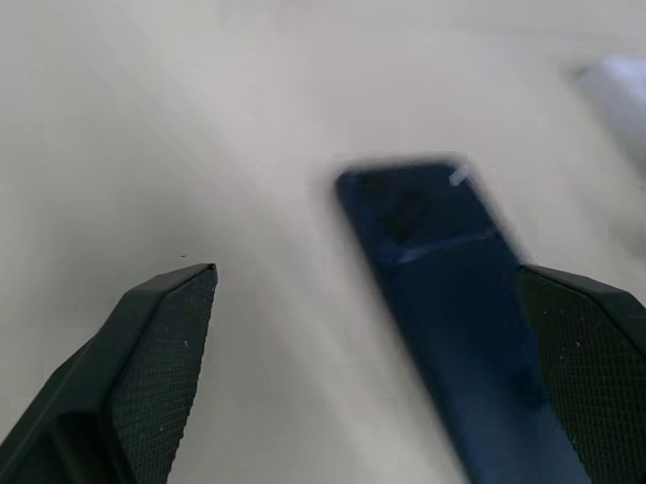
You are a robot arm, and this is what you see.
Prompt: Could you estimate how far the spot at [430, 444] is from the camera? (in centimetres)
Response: ~14.3cm.

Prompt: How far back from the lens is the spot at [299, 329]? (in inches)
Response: ~5.7in.

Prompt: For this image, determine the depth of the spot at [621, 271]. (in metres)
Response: ~0.230m.

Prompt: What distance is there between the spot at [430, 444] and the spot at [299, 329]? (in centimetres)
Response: ~5.8cm.

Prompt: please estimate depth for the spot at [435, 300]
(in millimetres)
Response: ~166mm.

